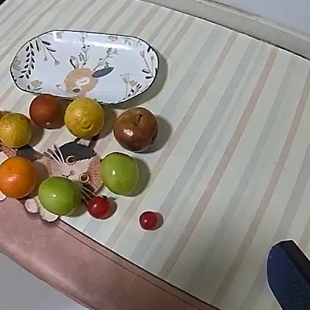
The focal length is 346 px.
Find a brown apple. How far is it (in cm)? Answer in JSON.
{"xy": [136, 129], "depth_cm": 49.2}
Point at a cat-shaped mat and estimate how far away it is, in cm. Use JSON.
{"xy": [66, 161], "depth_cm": 54.0}
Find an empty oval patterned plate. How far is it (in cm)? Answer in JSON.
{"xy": [87, 66], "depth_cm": 62.0}
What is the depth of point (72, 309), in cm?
113.8
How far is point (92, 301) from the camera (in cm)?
43.3
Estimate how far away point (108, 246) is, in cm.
46.7
